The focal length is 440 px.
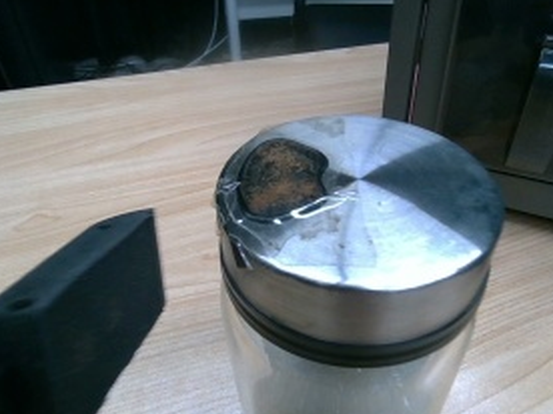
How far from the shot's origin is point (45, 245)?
0.533 ft

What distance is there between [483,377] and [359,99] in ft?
0.555

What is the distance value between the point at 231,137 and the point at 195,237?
0.227ft

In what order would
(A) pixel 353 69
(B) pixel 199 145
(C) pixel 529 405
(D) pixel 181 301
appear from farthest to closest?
(A) pixel 353 69, (B) pixel 199 145, (D) pixel 181 301, (C) pixel 529 405

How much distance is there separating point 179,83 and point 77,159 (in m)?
0.086

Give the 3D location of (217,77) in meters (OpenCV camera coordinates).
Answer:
(-0.035, -0.079, 0.267)

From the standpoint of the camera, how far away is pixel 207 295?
14.3cm

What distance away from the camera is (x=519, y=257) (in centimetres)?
14.1

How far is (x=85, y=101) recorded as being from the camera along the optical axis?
0.250m

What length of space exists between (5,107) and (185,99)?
0.095 meters

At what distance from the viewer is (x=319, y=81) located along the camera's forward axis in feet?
0.855

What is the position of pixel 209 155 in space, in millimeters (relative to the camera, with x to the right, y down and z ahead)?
(-31, -24, 205)

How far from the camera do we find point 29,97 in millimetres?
255

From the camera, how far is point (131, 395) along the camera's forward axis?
0.386ft

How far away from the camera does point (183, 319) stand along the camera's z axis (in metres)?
0.136

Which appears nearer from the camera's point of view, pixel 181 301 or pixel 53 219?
pixel 181 301

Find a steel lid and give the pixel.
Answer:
[357, 223]

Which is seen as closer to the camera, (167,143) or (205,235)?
(205,235)
